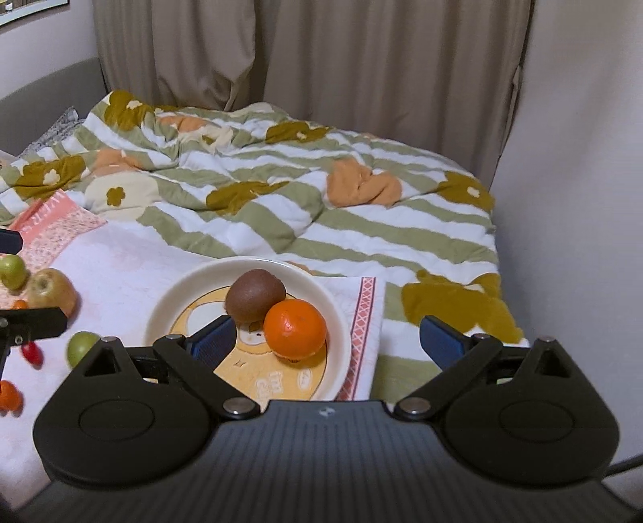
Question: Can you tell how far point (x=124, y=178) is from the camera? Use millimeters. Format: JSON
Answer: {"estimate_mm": 734}

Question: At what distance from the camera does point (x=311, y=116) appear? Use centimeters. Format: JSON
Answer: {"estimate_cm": 132.3}

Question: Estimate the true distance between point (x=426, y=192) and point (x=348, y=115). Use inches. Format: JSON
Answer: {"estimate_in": 24.7}

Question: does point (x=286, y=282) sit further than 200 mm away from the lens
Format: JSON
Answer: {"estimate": true}

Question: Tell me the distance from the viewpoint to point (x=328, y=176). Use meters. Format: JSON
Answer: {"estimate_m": 0.785}

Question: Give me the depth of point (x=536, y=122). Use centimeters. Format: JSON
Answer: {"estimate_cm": 74.1}

